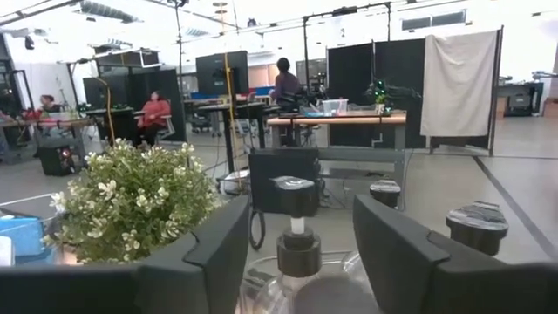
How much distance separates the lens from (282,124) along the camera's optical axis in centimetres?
266.5

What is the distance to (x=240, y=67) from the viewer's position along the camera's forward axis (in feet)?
8.837

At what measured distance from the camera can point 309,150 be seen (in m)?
2.506

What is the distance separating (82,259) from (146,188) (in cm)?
9.1

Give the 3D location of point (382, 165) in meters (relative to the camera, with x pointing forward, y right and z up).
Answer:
(2.993, 1.125, -0.068)

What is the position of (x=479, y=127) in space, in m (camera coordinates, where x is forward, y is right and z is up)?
(3.873, 2.812, 0.432)

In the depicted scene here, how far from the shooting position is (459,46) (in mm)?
3634

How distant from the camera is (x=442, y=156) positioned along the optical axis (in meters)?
4.227

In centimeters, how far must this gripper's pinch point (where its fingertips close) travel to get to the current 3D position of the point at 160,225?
22.5

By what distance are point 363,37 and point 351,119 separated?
244.7cm

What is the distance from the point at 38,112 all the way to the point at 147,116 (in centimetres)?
182.1

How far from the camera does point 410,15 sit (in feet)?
14.228

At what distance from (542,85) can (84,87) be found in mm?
7809

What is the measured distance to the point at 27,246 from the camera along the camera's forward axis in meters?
0.478

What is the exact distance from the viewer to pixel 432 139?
414.4 cm

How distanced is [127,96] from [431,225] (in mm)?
4841

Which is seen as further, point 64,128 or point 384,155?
point 64,128

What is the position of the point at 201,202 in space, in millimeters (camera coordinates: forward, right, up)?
(343, -91, -53)

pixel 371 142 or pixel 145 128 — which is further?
pixel 145 128

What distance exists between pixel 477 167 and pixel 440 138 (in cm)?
71.0

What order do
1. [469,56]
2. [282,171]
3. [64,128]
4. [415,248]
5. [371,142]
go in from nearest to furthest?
1. [415,248]
2. [282,171]
3. [371,142]
4. [469,56]
5. [64,128]

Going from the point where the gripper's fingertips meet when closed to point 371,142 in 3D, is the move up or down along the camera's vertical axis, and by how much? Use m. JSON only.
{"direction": "up", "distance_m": 0.196}

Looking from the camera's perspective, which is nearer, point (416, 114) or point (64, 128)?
point (416, 114)

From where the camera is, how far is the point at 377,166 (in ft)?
9.891

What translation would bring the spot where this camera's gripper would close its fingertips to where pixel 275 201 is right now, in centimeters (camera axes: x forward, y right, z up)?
(248.3, -2.5, -37.6)

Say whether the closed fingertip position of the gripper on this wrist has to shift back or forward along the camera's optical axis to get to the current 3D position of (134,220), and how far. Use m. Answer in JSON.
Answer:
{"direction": "forward", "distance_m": 0.179}

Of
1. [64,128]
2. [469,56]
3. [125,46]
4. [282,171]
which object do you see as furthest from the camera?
[125,46]
